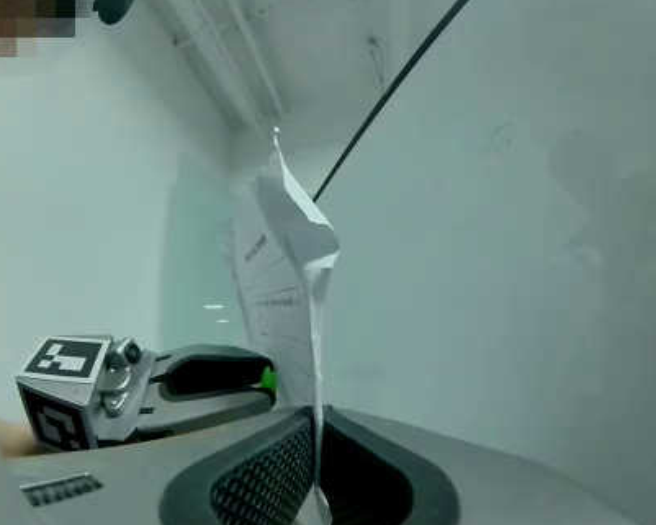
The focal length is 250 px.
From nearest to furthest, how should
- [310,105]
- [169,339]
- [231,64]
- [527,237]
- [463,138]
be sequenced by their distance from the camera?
[527,237]
[463,138]
[169,339]
[231,64]
[310,105]

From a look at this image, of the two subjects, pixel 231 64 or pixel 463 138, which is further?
pixel 231 64

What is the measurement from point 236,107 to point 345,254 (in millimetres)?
2316

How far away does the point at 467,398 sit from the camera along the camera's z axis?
0.265 meters

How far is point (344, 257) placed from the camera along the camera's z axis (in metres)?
0.590

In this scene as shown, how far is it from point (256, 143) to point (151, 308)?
1939 mm

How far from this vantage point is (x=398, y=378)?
39.3 cm

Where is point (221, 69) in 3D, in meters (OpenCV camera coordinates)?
(-0.890, -1.669, 1.733)

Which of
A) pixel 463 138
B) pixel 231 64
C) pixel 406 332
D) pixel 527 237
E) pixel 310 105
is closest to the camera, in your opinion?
pixel 527 237

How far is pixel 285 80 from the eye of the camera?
2.142 meters

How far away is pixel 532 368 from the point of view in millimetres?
197

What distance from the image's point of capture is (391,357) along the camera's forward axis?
1.357 feet

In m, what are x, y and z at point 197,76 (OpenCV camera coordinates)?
(-1.206, -1.776, 1.868)

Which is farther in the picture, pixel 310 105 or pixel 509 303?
pixel 310 105

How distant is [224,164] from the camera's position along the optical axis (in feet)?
7.554

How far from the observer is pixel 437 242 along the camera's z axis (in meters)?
0.325

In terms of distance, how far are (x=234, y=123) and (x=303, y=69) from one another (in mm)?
915

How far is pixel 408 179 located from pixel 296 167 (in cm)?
199.0

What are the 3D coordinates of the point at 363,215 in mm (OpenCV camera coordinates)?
(74, -98, 504)

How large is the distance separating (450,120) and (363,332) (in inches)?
16.24

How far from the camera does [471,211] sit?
274 mm

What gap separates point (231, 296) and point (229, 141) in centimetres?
174.8

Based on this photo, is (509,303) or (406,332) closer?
(509,303)
